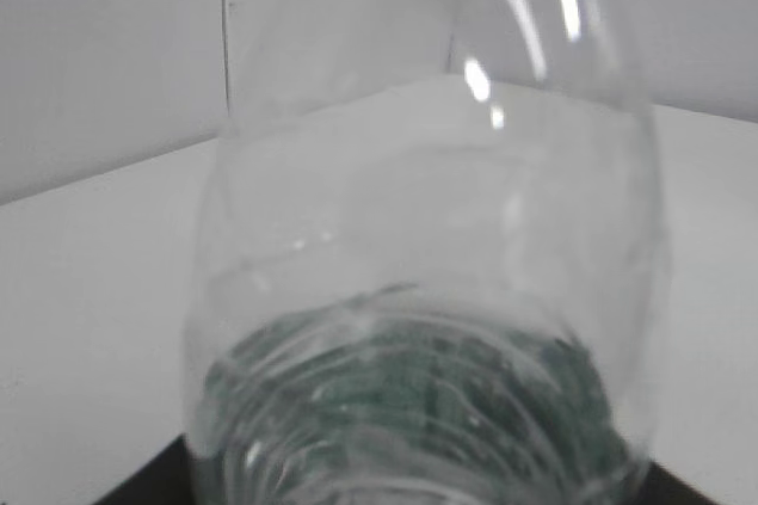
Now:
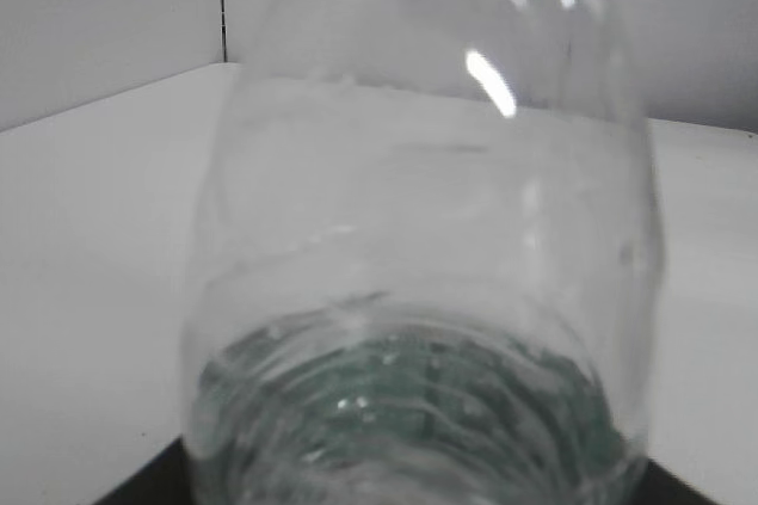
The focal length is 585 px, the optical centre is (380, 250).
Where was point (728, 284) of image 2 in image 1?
out of view
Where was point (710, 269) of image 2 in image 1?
out of view
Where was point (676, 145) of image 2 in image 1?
out of view
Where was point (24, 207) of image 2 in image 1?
[328, 168]
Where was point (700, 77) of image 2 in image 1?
out of view
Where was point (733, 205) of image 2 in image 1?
out of view
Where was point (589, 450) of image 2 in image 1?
on the gripper
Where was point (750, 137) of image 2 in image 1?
out of view
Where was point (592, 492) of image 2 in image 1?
on the gripper
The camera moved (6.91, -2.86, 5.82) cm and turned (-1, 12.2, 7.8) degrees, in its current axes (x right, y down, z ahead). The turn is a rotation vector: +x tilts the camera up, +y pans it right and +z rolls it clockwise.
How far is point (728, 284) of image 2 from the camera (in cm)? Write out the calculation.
Match in image 1: out of view, so can't triangulate
Depth ≈ 32.4 cm
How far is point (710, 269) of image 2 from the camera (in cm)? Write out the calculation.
Match in image 1: out of view, so can't triangulate
Depth ≈ 33.8 cm
